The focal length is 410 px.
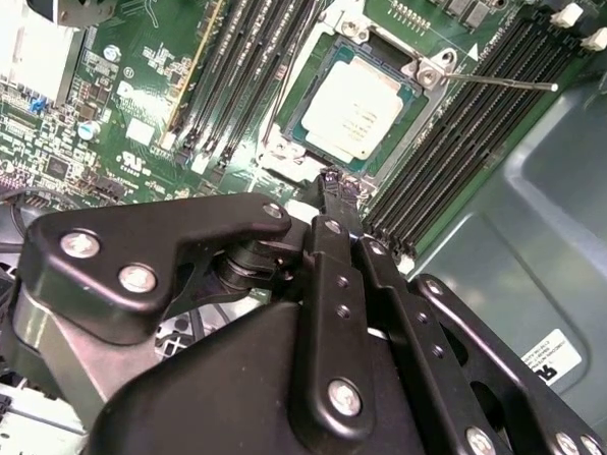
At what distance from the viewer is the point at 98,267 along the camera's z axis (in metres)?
0.07

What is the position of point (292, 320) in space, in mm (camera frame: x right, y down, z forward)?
(-2, 19, 85)

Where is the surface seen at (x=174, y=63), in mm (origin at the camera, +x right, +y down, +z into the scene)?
(-66, -84, 203)

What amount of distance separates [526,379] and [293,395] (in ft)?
0.22

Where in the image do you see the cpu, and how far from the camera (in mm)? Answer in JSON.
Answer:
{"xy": [353, 110], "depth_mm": 206}

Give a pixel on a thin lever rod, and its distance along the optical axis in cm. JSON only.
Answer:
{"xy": [506, 82], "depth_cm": 15.7}

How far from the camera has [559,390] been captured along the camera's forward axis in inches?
5.75

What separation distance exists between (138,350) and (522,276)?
0.17 metres

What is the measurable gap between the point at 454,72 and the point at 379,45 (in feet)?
0.14

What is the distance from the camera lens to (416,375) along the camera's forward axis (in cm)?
8.2

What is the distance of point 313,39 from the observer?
195mm

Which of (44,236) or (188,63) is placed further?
(188,63)

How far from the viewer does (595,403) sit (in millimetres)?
133

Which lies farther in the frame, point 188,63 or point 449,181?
point 449,181

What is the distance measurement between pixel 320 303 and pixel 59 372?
0.159ft

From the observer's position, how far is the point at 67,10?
138 mm

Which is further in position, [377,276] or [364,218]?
[364,218]

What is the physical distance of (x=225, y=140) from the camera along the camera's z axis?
220 millimetres

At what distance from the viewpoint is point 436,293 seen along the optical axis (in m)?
0.12
